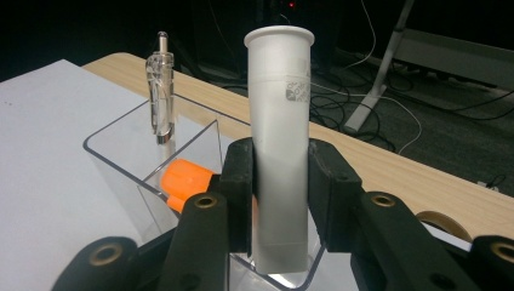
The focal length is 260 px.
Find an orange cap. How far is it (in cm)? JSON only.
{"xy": [184, 182], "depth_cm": 9.9}
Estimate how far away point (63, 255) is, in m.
0.194
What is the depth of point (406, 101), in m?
1.462
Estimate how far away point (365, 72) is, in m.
1.662
